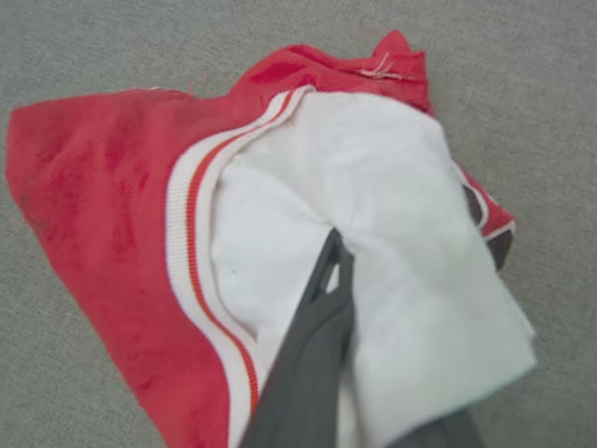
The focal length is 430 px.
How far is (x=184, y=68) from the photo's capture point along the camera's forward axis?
24.2 cm

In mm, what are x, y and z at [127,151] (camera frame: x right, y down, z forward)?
(-56, -24, 148)

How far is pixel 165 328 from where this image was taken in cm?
14.5

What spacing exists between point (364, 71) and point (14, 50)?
0.218 metres

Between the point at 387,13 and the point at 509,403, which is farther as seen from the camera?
the point at 387,13

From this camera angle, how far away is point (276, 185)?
112 millimetres

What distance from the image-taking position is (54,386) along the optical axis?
0.212 meters

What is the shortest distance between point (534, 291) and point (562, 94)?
10.6cm

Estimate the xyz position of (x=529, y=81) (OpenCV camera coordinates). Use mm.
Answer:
(121, -75, 206)

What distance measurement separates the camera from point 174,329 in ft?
0.471

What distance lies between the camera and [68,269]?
0.152m

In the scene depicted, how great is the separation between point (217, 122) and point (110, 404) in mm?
142

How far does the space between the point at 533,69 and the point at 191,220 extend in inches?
7.63

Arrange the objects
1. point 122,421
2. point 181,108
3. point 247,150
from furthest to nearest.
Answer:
point 122,421 → point 181,108 → point 247,150

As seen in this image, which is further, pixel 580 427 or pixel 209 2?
pixel 209 2

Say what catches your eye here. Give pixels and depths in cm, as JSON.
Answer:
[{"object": "garment", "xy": [103, 191], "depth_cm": 14.6}]

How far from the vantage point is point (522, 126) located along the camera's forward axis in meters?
0.200

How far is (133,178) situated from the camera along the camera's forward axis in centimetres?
14.4
